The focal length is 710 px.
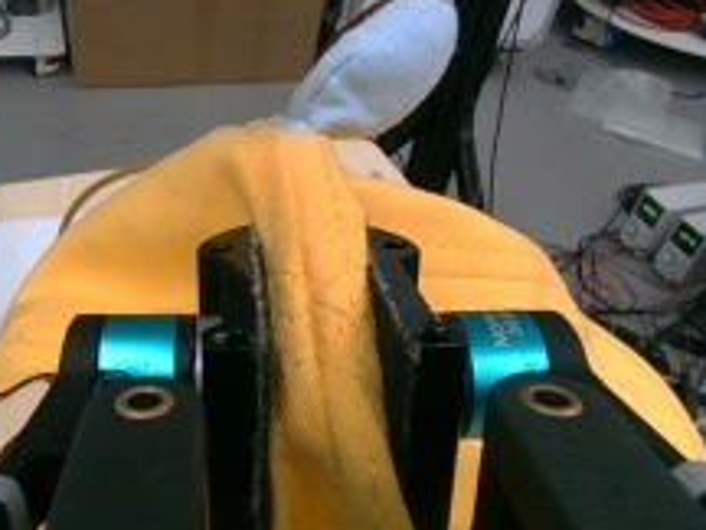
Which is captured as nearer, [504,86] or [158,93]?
[158,93]

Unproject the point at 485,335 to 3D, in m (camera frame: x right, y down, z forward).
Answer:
(0.015, 0.008, 0.085)

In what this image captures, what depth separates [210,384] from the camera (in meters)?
0.079

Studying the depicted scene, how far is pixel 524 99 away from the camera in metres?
2.453

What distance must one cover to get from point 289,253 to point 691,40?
2921 mm

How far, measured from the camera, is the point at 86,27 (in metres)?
1.914

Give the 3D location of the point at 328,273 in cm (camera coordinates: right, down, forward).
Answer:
(-0.4, 0.1, 9.8)

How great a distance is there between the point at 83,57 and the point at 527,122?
1.381 metres

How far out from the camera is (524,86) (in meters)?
2.521

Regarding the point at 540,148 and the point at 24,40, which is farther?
the point at 540,148

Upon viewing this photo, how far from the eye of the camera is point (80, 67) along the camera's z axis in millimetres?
1962

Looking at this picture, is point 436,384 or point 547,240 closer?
point 436,384

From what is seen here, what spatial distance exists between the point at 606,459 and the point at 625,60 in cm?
300.4

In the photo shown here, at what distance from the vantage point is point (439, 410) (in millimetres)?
82

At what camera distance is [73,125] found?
1848mm

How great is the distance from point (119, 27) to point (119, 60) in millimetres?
100

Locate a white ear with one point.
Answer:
(377, 60)

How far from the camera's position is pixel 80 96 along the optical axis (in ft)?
6.427
